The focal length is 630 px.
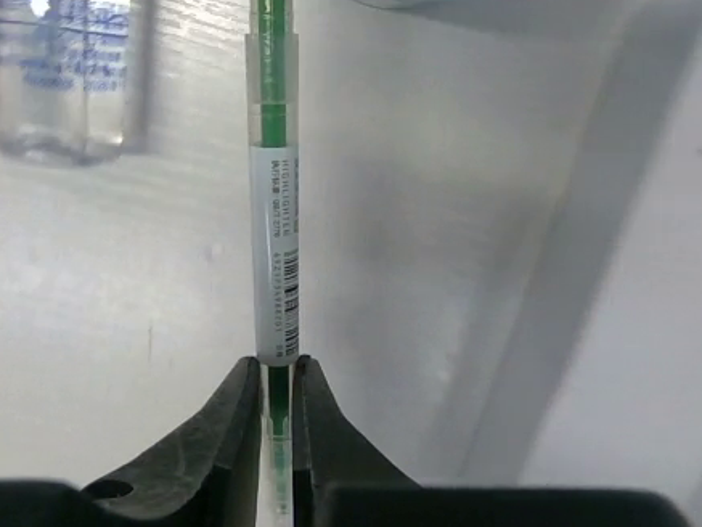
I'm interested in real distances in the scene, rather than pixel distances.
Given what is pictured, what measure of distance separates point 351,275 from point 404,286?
17mm

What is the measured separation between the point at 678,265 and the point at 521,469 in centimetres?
8.3

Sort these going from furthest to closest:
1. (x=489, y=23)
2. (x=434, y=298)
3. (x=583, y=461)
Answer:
(x=583, y=461) > (x=434, y=298) > (x=489, y=23)

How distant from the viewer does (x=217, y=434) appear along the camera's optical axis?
0.305ft

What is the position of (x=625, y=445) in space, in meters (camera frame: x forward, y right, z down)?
(0.216, 0.092, 0.062)

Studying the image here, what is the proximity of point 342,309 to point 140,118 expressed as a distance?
82 mm

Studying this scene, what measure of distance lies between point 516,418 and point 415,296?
0.056m

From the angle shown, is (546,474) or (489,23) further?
(546,474)

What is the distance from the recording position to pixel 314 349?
20.0cm

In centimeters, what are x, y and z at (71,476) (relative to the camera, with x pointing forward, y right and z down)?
(21.2, -9.9, 7.5)

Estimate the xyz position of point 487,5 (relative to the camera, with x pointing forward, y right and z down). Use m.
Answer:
(0.170, 0.035, -0.067)

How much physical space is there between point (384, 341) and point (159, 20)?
114mm

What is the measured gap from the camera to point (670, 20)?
172 mm

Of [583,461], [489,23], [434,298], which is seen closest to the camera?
[489,23]

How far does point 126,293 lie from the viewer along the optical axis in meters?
0.191

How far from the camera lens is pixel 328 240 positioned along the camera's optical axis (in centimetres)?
18.9

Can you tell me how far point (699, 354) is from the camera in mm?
206

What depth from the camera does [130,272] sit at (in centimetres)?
18.8

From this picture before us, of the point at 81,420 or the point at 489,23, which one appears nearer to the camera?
the point at 489,23

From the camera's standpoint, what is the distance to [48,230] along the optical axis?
0.183 m

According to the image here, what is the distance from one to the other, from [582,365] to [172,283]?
13.2 centimetres

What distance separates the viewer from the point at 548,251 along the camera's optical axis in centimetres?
19.2

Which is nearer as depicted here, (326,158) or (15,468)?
(326,158)
